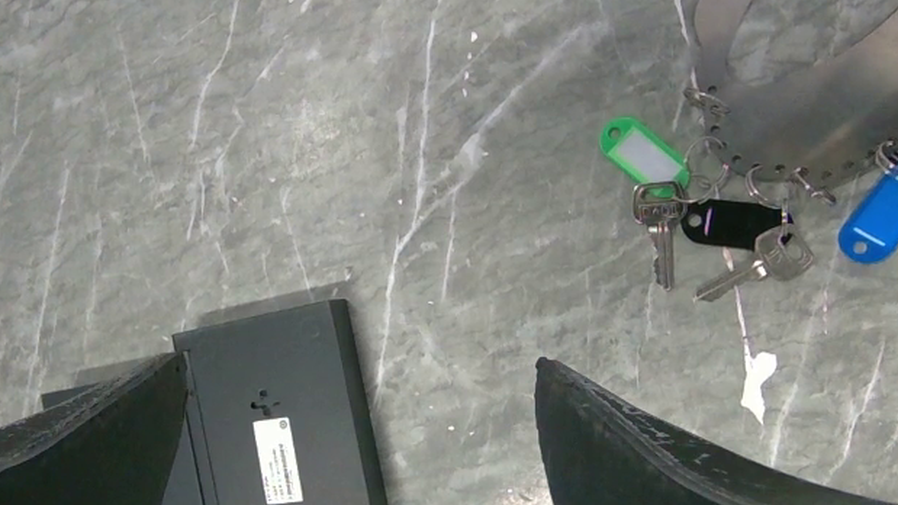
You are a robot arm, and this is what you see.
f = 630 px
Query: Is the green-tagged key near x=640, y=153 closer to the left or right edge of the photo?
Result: right
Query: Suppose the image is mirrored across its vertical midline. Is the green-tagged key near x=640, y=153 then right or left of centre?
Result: left
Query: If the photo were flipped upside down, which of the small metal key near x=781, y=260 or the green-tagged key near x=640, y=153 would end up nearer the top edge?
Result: the small metal key
